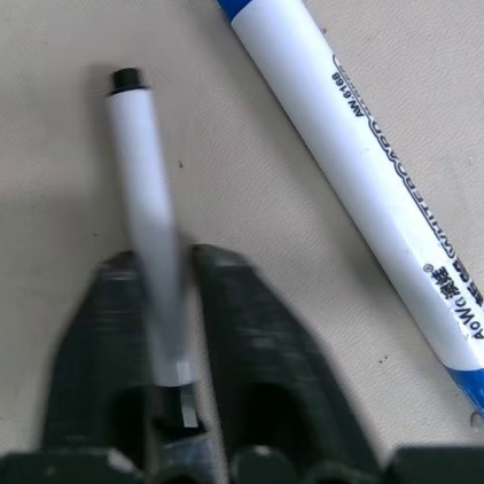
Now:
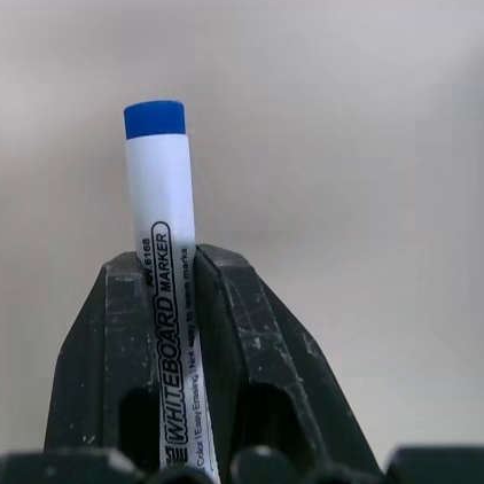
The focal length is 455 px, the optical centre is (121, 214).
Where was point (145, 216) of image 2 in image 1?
moved
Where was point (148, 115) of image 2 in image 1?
moved
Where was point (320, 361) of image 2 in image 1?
on the gripper
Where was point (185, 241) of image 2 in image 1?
moved
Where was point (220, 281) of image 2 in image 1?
on the gripper
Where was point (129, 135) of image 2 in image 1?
moved
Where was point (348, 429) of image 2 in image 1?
on the gripper
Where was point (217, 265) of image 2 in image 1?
on the gripper
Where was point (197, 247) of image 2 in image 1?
on the gripper
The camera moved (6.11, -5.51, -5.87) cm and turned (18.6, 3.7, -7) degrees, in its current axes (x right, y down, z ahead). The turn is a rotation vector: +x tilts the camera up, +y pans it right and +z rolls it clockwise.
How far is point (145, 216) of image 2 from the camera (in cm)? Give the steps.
Same point in image 1: it moved, so can't triangulate
Depth: about 9.4 cm
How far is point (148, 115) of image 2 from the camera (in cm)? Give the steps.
Same point in image 1: it moved, so can't triangulate
Depth: about 9.3 cm
